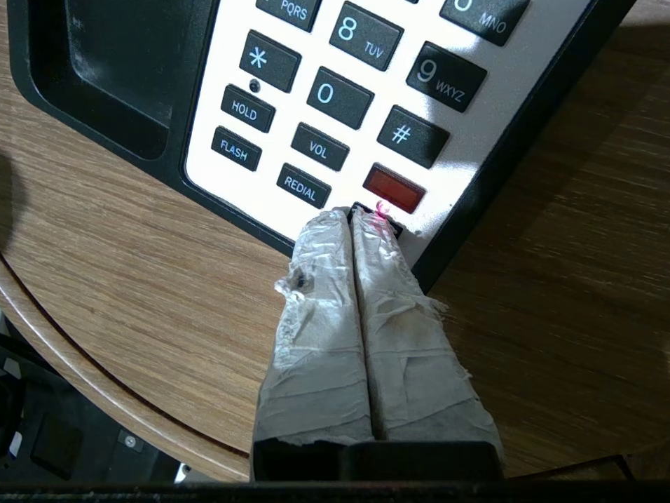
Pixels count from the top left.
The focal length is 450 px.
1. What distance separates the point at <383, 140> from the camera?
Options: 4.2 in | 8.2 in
4.2 in
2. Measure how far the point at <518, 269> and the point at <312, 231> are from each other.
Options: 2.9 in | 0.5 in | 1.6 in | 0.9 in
2.9 in
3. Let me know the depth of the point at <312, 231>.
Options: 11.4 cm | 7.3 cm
11.4 cm
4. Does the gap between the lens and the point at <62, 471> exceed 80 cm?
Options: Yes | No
No
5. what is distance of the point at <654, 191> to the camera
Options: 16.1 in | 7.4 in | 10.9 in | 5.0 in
5.0 in
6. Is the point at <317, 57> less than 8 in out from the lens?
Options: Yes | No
Yes
